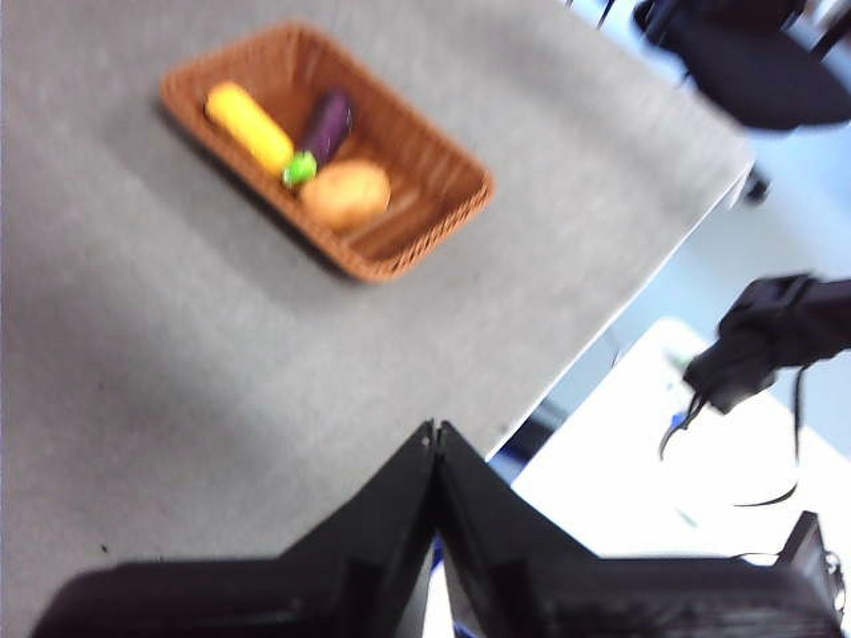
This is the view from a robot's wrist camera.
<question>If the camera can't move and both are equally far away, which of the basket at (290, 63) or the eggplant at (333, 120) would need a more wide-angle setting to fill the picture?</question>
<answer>the basket</answer>
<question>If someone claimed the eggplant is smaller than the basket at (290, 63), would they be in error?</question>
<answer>no</answer>
